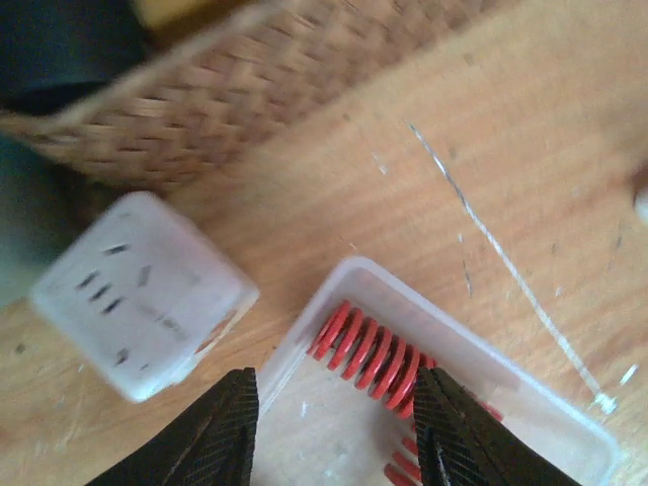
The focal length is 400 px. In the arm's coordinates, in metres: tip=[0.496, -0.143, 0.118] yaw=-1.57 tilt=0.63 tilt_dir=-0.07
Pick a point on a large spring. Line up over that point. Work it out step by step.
Large spring: at (383, 361)
Where the gripper would land: (326, 360)
Gap right in the image ≈ 0.023 m
Gap up in the image ≈ -0.001 m
Image right, in the arm's axes = (cos(yaw), sin(yaw)) = (cos(-1.57), sin(-1.57)) = (0.001, -1.000)
Image up, in the arm's axes = (-sin(yaw), cos(yaw)) = (1.000, 0.001)
Move = gap right × image right + gap up × image up = 0.023 × (0.001, -1.000) + (-0.001) × (1.000, 0.001) = (-0.001, -0.023) m
New position = tip + move = (0.496, -0.143) + (-0.001, -0.023) = (0.495, -0.166) m
Length of the move = √((-0.001)² + (-0.023)²) = 0.023 m
Lined up before moving (within 0.02 m)? 0.023 ≥ 0.02, so no
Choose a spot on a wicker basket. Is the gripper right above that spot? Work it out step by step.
Wicker basket: at (185, 111)
Where the gripper would land: (326, 360)
Gap right in the image ≈ -0.052 m
Gap up in the image ≈ 0.090 m
Image right, in the arm's axes = (cos(yaw), sin(yaw)) = (cos(-1.57), sin(-1.57)) = (0.001, -1.000)
Image up, in the arm's axes = (-sin(yaw), cos(yaw)) = (1.000, 0.001)
Move = gap right × image right + gap up × image up = -0.052 × (0.001, -1.000) + 0.090 × (1.000, 0.001) = (0.090, 0.052) m
New position = tip + move = (0.496, -0.143) + (0.090, 0.052) = (0.586, -0.091) m
Length of the move = √(0.090² + 0.052²) = 0.104 m
Lined up (within 0.02 m)? 0.104 ≥ 0.02, so no
